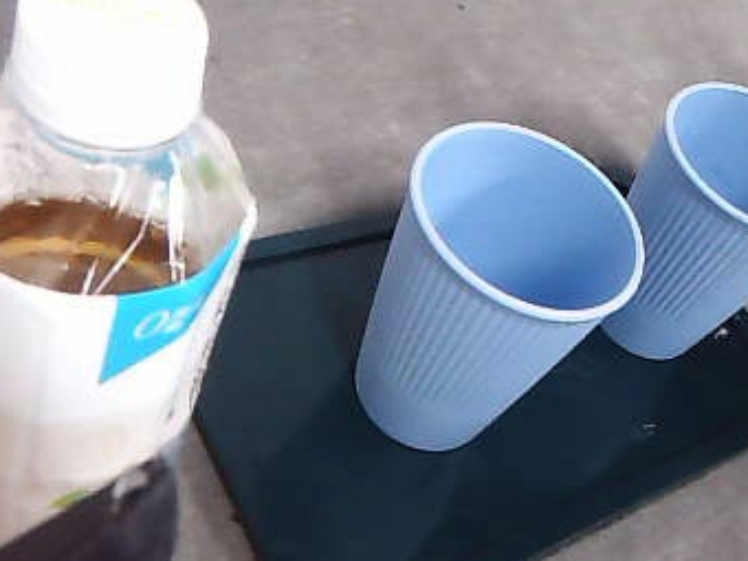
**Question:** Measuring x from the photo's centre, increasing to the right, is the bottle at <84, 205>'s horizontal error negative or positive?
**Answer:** Negative

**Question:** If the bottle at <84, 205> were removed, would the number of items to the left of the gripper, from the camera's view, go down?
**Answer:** Yes

